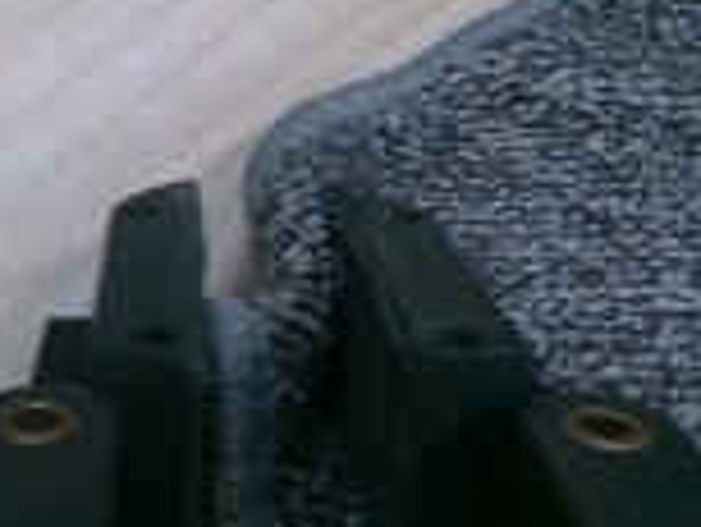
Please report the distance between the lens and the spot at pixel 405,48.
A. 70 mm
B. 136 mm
B.
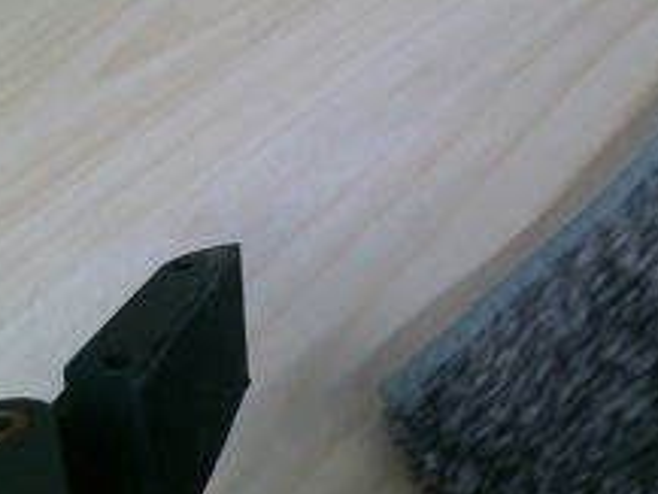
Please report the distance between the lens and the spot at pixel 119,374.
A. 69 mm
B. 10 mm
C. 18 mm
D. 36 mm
A.
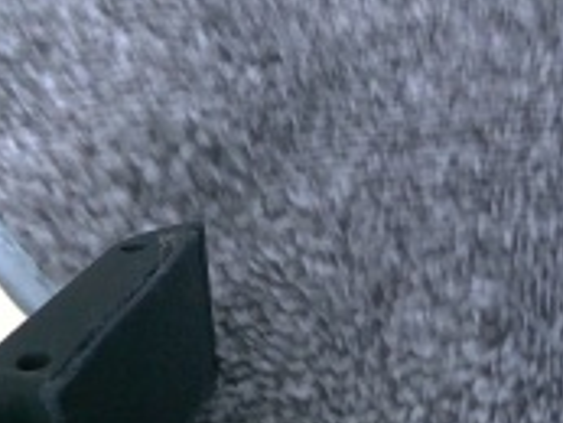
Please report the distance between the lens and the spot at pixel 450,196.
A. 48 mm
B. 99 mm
B.
